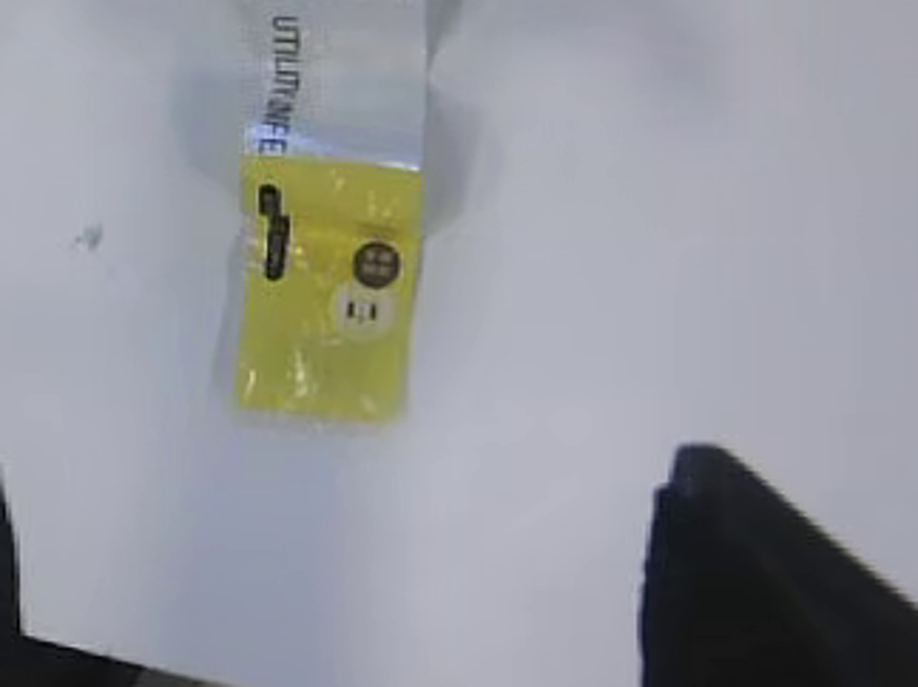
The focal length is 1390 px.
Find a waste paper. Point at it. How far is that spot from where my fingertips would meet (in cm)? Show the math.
Where the fingertips would meet: pixel (320, 490), depth ≈ 12.1 cm
Waste paper: pixel (336, 154), depth ≈ 30.1 cm
Ahead = object depth − fingertip depth = 30.1 − 12.1 = 18.0 cm
Right of the fingertips ≈ 0.2 cm
Down from the fingertips ≈ -3.5 cm
Total distance = √(ahead² + right² + down²) = √(18.0² + 0.2² + (-3.5)²) = 18.3 cm
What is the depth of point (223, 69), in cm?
32.3
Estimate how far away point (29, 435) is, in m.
0.334
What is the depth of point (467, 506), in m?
0.325
